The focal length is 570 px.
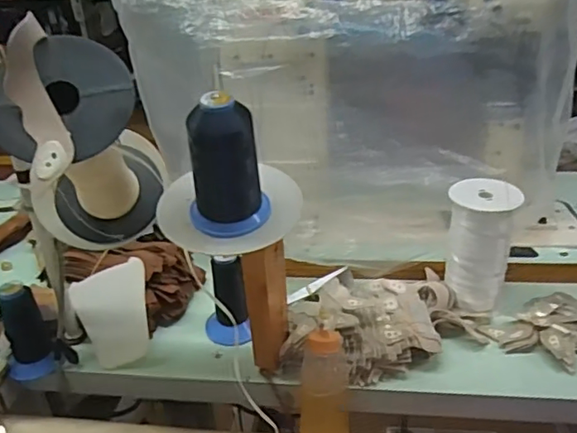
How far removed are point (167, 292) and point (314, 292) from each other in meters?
0.182

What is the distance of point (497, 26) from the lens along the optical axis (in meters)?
0.711

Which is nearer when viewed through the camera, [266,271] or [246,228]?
[246,228]

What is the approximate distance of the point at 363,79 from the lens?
70.1 cm

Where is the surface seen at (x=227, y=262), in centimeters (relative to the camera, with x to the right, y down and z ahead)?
(-7.1, 5.3, 65.5)

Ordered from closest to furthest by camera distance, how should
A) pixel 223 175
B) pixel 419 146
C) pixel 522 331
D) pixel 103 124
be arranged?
pixel 103 124
pixel 223 175
pixel 522 331
pixel 419 146

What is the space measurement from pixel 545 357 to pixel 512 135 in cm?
31.5

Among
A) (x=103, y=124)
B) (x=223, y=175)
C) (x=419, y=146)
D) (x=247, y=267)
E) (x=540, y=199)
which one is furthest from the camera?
(x=540, y=199)

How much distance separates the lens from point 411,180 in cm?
74.1

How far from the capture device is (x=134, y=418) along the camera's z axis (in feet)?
3.014

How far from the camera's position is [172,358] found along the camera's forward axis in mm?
693

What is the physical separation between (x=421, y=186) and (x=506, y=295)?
6.80 inches

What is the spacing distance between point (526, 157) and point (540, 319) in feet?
0.802

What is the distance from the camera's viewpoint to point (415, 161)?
733mm

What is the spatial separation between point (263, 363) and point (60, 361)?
0.242 metres

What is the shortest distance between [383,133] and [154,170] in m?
0.317

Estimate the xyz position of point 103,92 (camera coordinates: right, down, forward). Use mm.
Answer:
(-126, -84, 384)

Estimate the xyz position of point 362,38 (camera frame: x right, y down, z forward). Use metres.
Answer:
(0.087, -0.211, 0.681)

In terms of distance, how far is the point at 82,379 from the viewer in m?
0.667

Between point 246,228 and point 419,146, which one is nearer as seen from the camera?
point 246,228

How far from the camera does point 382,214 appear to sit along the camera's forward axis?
85.6 cm

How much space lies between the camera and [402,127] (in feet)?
2.358

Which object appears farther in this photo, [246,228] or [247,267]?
[247,267]
